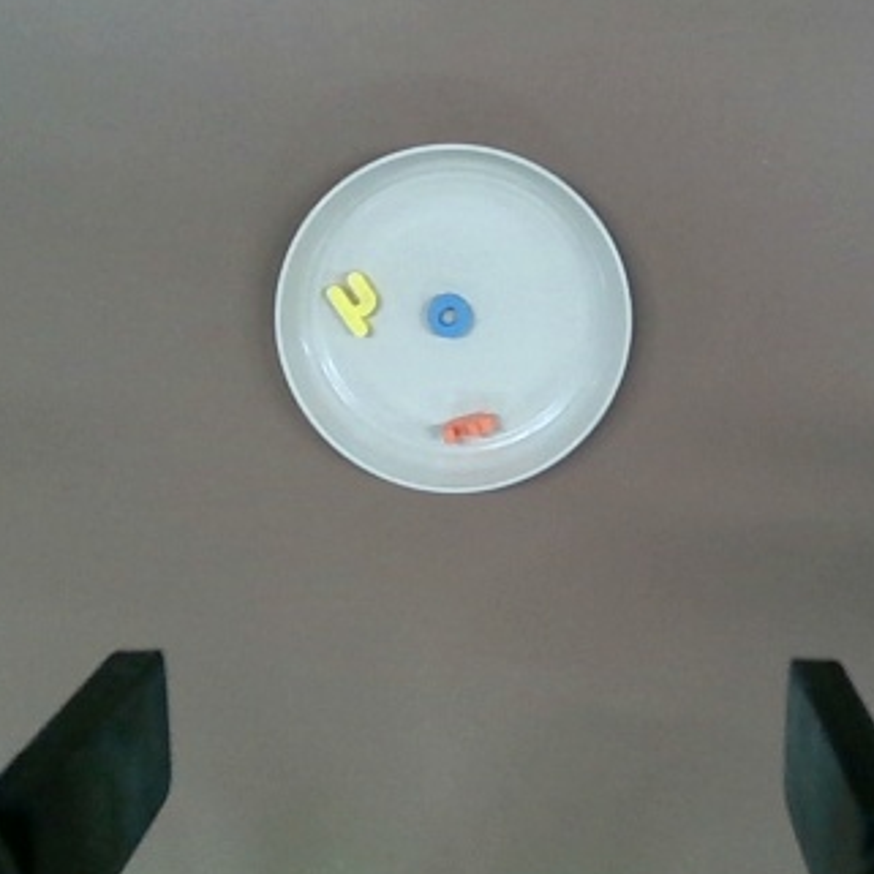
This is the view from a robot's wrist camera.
the plate seen at (456, 319) width, estimated - 19.9cm.
